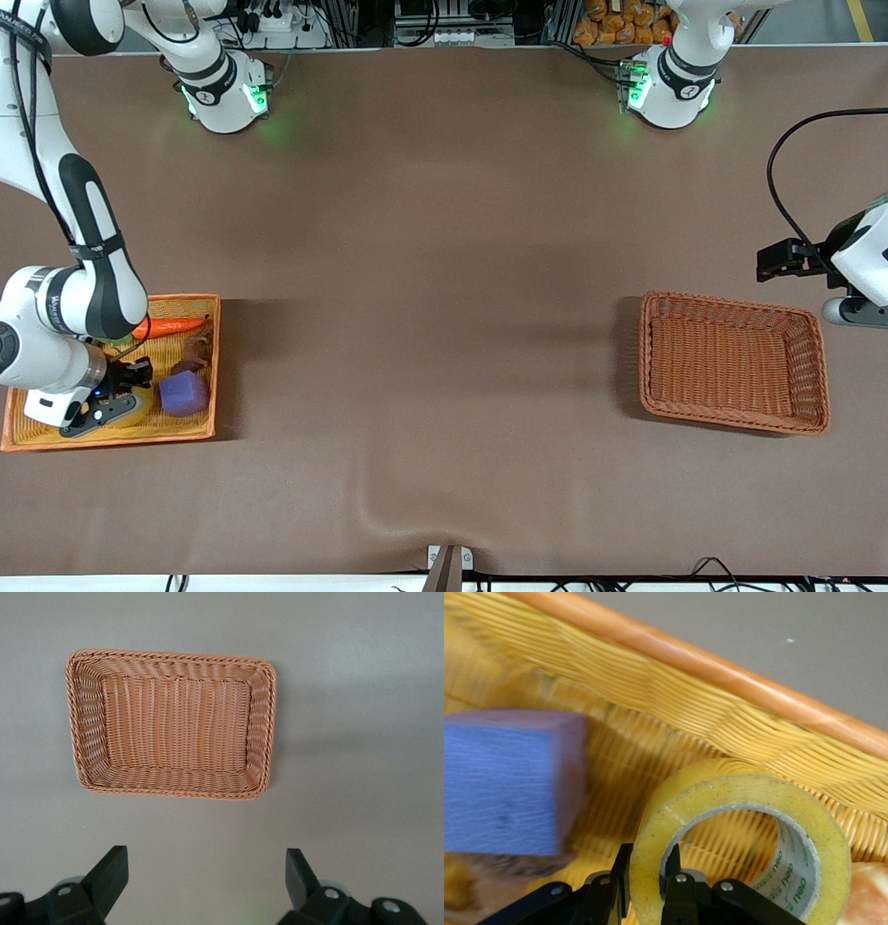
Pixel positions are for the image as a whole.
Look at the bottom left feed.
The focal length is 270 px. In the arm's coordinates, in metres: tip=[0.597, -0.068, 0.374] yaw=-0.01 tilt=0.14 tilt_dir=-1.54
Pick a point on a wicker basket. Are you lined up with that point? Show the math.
Wicker basket: at (169, 655)
Spot straight below the gripper: (217, 750)
Error right in the picture: about -0.073 m
Error up in the picture: about 0.168 m
Picture right, in the arm's axes = (cos(yaw), sin(yaw)) = (cos(-0.01), sin(-0.01)) = (1.000, -0.010)
Picture up, in the arm's axes = (-sin(yaw), cos(yaw)) = (0.010, 1.000)
Move = error right * picture right + error up * picture up = -0.073 * (1.000, -0.010) + 0.168 * (0.010, 1.000) = (-0.071, 0.169) m
Target = tip + move = (0.597, -0.068) + (-0.071, 0.169) = (0.526, 0.101) m
Distance to move = sqrt((-0.071)^2 + 0.169^2) = 0.183 m
Lined up (within 0.02 m)? 0.183 >= 0.02, so no
